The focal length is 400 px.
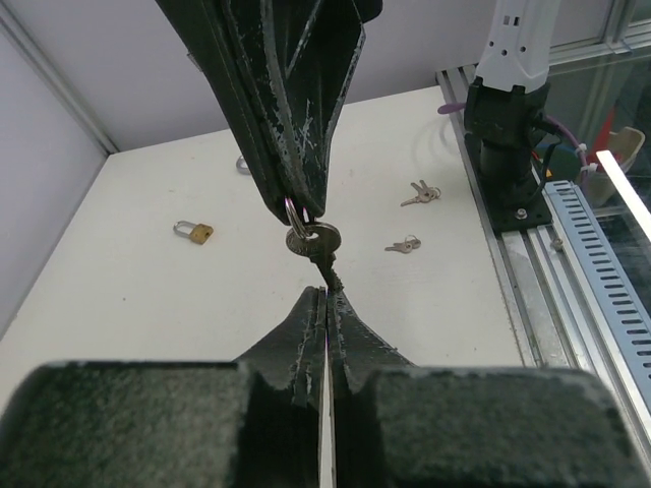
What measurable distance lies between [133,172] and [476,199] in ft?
2.121

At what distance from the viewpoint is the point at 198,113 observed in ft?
2.726

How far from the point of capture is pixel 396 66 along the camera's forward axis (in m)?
0.750

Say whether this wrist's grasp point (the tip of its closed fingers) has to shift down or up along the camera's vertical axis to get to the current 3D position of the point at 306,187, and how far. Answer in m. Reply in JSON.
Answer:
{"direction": "up", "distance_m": 0.034}

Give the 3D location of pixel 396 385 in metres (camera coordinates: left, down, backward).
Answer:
(-0.006, 0.011, -0.033)

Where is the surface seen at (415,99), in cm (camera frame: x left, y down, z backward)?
(-16.1, -26.8, -71.5)

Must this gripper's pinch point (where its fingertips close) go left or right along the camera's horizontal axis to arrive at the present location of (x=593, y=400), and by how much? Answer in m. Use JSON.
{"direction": "right", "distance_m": 0.022}

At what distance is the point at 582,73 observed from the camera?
687 millimetres

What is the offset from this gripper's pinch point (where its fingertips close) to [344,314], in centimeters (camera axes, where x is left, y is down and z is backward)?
(-0.5, 0.1, 3.8)

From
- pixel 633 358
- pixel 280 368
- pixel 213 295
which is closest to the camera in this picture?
pixel 280 368

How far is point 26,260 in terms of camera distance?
67.4 cm

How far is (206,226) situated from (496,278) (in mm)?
420

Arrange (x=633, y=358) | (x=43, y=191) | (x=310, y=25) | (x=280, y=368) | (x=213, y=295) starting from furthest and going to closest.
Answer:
1. (x=43, y=191)
2. (x=213, y=295)
3. (x=633, y=358)
4. (x=310, y=25)
5. (x=280, y=368)

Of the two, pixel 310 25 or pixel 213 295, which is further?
pixel 213 295

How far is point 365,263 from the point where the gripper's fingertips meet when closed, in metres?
0.367

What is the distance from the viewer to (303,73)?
11.4 centimetres

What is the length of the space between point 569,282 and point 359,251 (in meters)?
0.243

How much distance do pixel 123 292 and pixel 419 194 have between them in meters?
0.456

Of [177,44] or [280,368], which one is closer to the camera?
[280,368]

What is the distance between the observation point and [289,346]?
8.9 cm

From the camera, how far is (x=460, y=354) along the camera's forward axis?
0.411m

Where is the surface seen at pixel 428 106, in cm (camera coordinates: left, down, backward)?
(-17.9, -24.7, -69.3)

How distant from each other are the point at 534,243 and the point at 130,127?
0.819 metres

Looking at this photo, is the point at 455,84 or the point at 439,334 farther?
the point at 455,84

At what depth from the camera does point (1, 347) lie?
0.580 meters

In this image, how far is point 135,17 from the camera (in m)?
0.689

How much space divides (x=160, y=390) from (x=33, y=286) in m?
0.790
